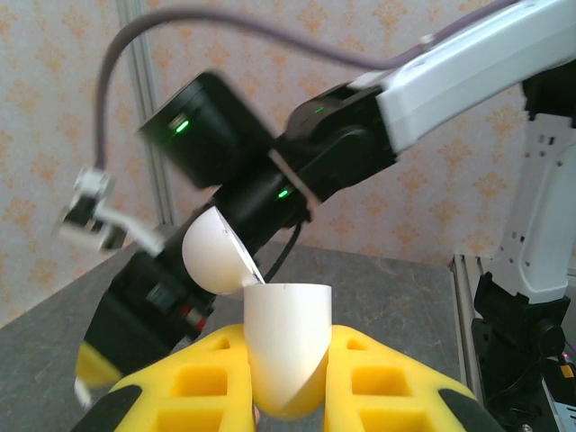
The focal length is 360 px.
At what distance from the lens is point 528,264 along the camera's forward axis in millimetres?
377

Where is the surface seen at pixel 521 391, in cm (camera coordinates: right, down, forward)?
(29.0, 21.3, 42.7)

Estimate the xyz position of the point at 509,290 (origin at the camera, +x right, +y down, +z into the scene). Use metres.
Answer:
(0.258, 0.084, 0.401)

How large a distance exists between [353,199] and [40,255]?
0.63 metres

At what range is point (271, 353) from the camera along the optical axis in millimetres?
74

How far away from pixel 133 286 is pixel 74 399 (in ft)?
1.11

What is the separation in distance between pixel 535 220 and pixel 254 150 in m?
0.30

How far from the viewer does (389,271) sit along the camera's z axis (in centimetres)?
70.1

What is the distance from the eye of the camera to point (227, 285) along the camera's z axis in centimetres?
8.3

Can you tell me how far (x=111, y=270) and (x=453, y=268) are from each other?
711 mm

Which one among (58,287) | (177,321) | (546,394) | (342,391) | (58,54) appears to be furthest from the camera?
(58,287)

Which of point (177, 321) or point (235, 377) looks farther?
point (177, 321)

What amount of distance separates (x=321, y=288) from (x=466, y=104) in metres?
0.25

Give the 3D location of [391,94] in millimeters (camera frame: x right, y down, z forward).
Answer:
(74, -84, 242)

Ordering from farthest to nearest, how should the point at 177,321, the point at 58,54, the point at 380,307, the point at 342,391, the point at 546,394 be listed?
the point at 58,54 > the point at 380,307 > the point at 546,394 > the point at 177,321 > the point at 342,391

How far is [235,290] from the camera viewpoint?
0.09m

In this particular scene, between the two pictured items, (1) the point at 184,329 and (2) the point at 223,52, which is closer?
(1) the point at 184,329

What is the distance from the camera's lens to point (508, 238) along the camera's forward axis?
394 mm

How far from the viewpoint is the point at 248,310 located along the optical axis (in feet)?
0.26

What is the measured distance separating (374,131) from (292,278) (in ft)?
1.57

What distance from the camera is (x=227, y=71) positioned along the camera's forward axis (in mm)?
765

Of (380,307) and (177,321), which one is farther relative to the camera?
(380,307)

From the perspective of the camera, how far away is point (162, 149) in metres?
0.23
